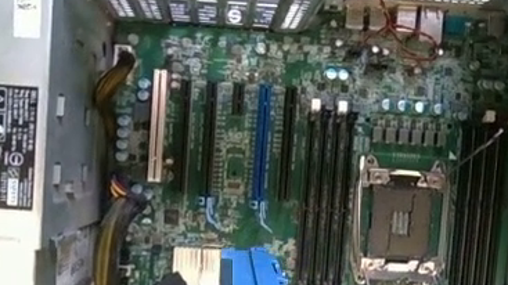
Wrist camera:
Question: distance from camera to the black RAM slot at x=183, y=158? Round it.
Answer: around 42 cm

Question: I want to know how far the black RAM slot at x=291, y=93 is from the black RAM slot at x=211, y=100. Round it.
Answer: around 6 cm

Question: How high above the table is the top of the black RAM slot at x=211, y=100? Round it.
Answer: around 2 cm

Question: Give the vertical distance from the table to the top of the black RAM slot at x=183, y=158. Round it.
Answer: around 2 cm

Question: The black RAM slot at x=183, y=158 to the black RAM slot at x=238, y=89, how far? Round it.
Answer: around 7 cm

